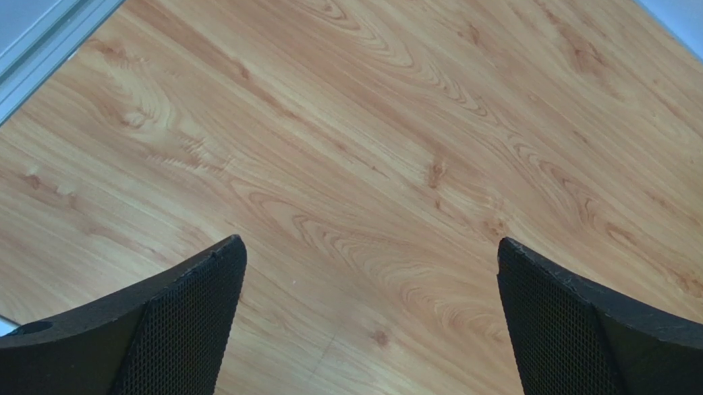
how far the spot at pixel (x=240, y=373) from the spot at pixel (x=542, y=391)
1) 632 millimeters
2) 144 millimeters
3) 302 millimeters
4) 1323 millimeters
3
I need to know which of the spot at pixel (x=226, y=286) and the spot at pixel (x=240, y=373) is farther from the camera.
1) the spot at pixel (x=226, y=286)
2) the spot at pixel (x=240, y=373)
2
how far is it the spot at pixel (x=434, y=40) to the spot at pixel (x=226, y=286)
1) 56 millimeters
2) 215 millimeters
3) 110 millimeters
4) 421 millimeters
4
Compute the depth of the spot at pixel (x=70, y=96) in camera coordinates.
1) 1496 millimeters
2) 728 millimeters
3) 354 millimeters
3
